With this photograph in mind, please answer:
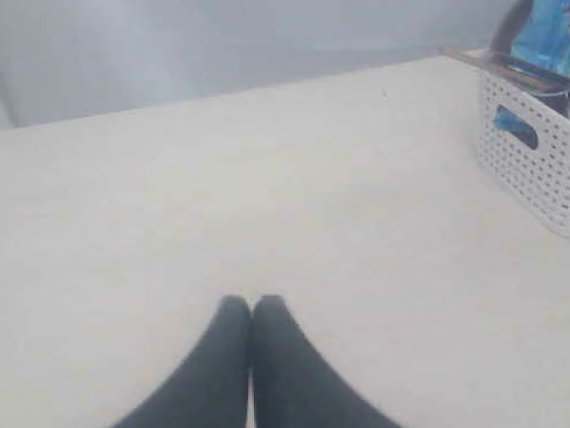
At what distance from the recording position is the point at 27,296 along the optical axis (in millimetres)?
414

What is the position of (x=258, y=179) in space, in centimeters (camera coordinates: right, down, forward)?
(-2.4, -3.1, 50.7)

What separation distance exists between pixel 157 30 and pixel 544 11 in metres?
0.403

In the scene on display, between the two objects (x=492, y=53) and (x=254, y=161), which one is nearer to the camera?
(x=492, y=53)

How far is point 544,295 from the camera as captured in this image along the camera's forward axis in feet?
1.220

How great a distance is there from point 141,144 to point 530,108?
0.363m

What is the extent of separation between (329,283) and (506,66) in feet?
0.693

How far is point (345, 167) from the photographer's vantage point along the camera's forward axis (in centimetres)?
50.8

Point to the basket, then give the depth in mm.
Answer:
(568, 164), 382 mm

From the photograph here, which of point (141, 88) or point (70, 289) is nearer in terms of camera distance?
point (70, 289)

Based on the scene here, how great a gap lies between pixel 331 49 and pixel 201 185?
28.2cm

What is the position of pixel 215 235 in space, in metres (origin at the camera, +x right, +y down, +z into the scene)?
(-0.054, 0.017, 0.450)

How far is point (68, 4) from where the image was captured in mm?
616

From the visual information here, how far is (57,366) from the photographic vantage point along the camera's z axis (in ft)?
1.181

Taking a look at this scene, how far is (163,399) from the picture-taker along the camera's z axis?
75 mm

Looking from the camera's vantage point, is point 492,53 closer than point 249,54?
Yes

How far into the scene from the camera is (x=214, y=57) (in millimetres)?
676

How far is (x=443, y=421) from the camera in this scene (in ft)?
1.009
